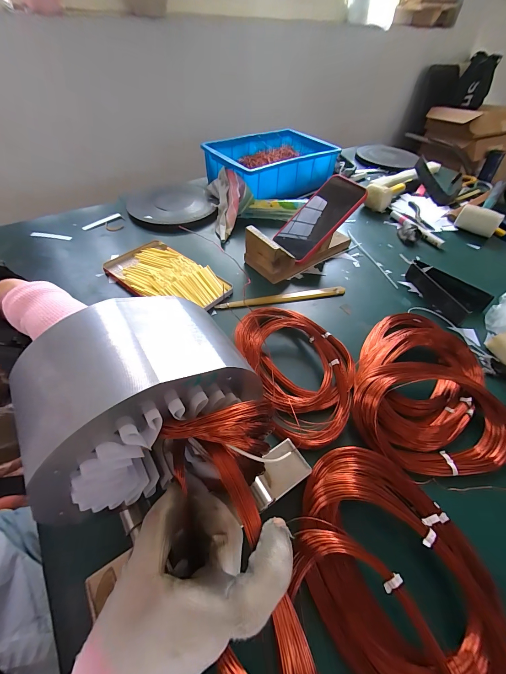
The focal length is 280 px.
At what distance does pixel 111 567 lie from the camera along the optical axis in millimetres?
219

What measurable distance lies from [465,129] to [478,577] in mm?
1698

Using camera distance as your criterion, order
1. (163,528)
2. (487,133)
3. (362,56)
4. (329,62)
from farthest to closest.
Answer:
(487,133) → (362,56) → (329,62) → (163,528)

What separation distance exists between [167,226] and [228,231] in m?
0.124

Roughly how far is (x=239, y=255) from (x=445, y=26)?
1.588m

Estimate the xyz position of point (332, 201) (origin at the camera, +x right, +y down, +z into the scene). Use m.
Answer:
(0.142, -0.240, 0.506)

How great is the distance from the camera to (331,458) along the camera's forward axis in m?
0.286

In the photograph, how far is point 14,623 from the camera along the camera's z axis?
0.284 m

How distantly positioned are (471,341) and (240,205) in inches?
18.96

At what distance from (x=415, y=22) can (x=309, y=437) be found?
1821 mm

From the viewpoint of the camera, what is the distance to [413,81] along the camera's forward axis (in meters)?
1.326

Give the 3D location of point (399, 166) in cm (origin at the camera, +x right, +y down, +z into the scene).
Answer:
(42.5, -49.7, 82.8)

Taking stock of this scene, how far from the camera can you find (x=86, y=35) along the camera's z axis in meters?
0.693

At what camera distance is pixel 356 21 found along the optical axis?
3.812 ft

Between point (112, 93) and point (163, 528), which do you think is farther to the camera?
point (112, 93)

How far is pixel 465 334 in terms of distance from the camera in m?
0.427

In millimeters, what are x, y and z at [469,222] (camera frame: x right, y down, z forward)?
(460, -243, 604)

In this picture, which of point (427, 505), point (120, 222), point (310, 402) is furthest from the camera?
point (120, 222)

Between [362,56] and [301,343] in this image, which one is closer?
[301,343]

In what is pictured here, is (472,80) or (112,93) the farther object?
(472,80)

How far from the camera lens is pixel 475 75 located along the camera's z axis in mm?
1246

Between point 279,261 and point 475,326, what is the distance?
12.38 inches

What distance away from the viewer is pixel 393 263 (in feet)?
1.723
